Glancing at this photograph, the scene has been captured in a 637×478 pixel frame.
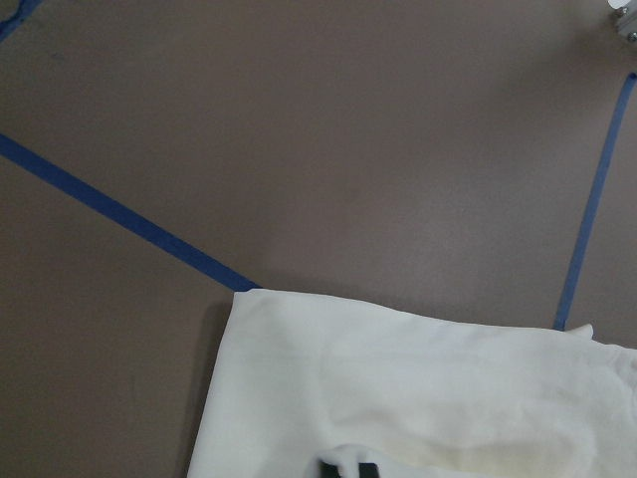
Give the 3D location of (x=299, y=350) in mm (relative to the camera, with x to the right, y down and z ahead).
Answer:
(-11, 59, 254)

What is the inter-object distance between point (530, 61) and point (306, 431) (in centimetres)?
33.9

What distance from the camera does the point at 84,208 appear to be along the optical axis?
0.252m

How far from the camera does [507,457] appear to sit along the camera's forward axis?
274 millimetres

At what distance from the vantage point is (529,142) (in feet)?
1.182

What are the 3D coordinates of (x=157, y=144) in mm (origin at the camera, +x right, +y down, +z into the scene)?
(-95, -57, 272)

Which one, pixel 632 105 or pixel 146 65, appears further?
pixel 632 105

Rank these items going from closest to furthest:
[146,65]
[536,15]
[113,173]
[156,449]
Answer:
[156,449] < [113,173] < [146,65] < [536,15]

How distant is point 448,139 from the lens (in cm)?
33.8

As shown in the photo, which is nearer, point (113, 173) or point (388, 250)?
point (113, 173)

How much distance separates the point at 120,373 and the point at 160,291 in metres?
0.046

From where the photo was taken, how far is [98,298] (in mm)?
243

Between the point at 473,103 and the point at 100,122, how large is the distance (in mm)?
262

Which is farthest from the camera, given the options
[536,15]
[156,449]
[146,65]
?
[536,15]

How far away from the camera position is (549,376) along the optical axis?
0.291 metres

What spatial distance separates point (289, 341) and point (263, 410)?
3.8 cm

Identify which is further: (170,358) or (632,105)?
(632,105)

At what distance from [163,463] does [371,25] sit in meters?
0.316

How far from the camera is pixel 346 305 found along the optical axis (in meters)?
0.269

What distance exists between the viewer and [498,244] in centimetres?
32.8

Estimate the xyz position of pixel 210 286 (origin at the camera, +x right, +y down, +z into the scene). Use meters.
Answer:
(-0.061, 0.025, 0.261)

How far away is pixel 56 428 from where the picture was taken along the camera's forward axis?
223 mm

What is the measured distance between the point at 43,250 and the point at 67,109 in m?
0.083
